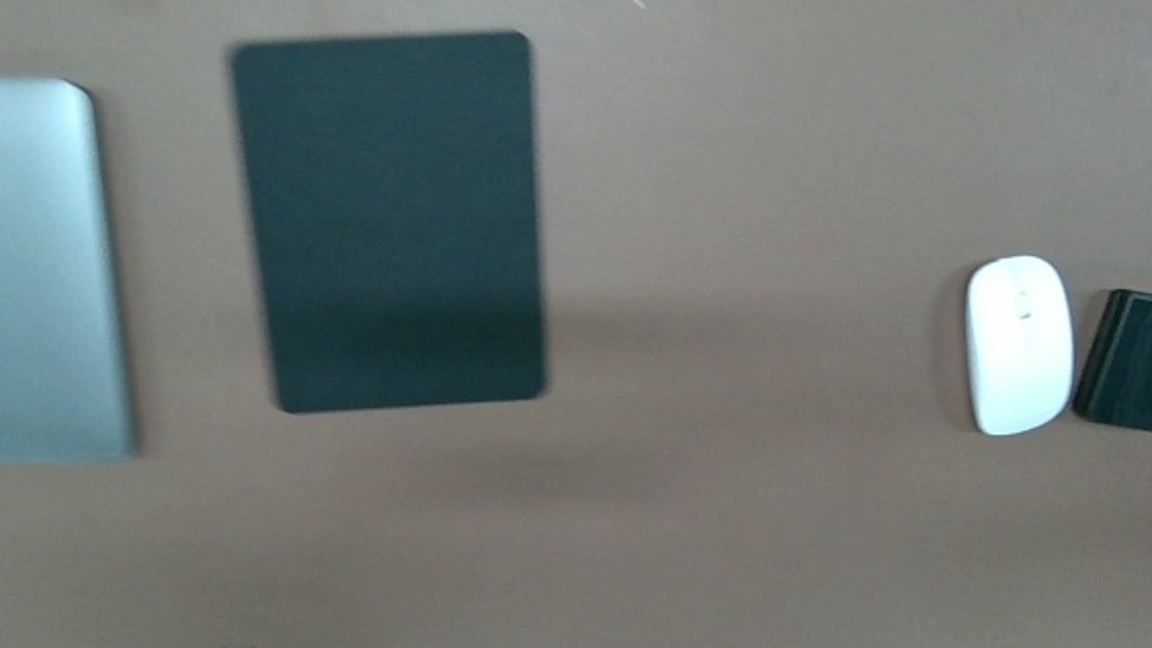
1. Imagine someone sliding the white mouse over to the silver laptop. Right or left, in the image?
left
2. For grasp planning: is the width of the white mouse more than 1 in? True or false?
true
